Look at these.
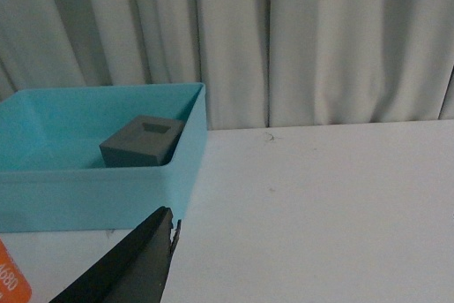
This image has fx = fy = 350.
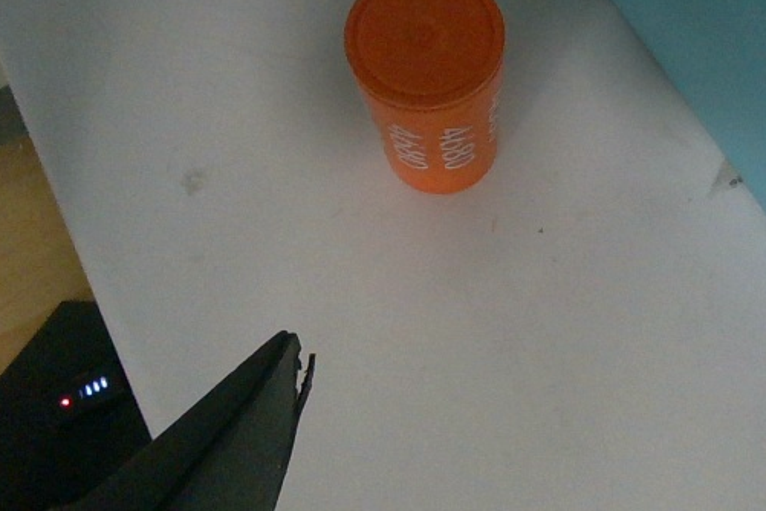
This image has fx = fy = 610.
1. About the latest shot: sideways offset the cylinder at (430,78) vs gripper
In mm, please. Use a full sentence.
For the fingers to line up with the cylinder at (430,78), the hand should shift 20 mm left.
